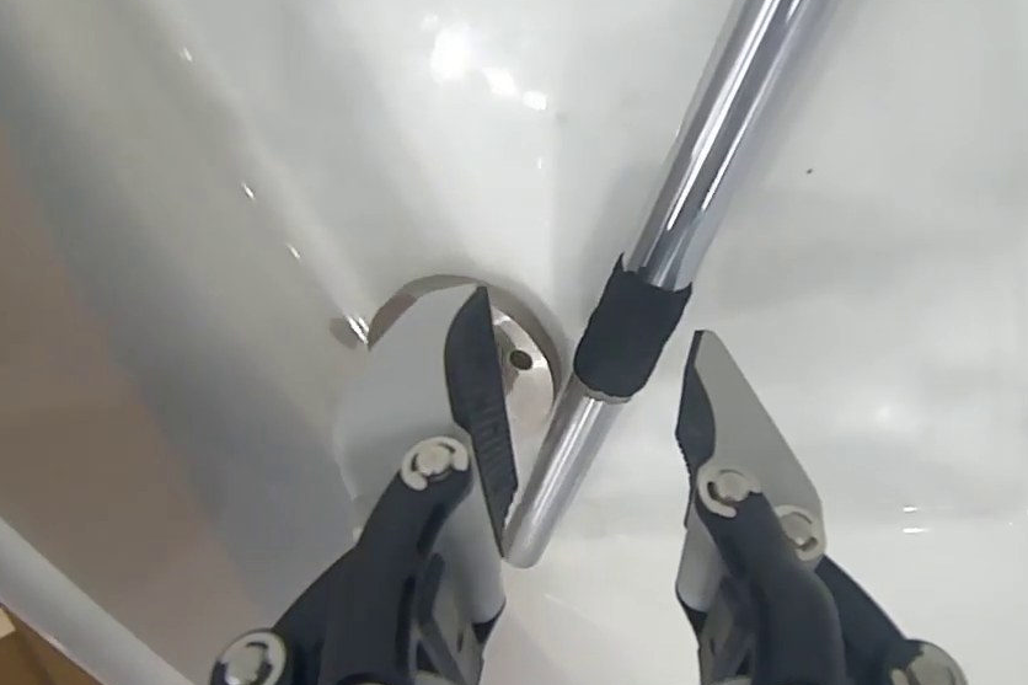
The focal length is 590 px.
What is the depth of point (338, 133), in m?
0.143
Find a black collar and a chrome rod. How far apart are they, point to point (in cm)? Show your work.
Black collar: pixel (628, 322), depth ≈ 13.3 cm
Chrome rod: pixel (759, 43), depth ≈ 10.4 cm
Difference across the image ≈ 5.3 cm
Depth difference = 13.3 − 10.4 = 2.9 cm
Total distance = √(difference across the image² + depth difference²) = √(5.3² + 2.9²) = 6.0 cm
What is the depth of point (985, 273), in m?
0.121
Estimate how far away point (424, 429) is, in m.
0.099
